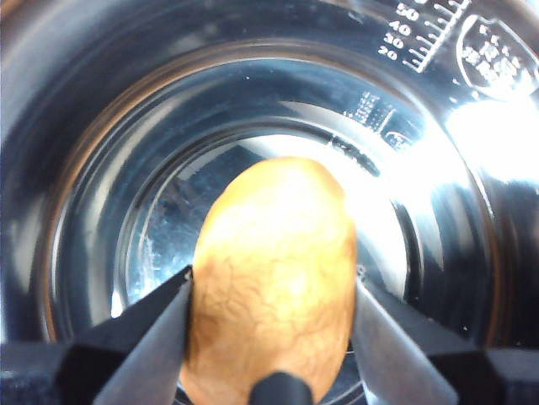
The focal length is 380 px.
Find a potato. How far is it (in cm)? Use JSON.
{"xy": [271, 278], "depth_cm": 10.4}
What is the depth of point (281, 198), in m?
0.112
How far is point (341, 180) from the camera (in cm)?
17.7
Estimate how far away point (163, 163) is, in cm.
17.8
